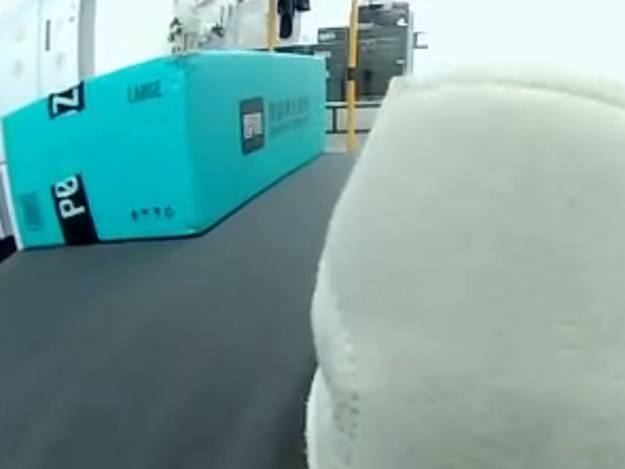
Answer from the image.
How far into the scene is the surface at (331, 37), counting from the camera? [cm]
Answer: 269.3
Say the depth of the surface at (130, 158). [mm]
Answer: 379
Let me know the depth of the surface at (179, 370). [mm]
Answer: 204
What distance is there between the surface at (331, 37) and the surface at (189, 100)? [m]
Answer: 2.609
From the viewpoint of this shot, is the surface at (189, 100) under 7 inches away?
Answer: no
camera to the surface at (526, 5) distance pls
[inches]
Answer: 97.6
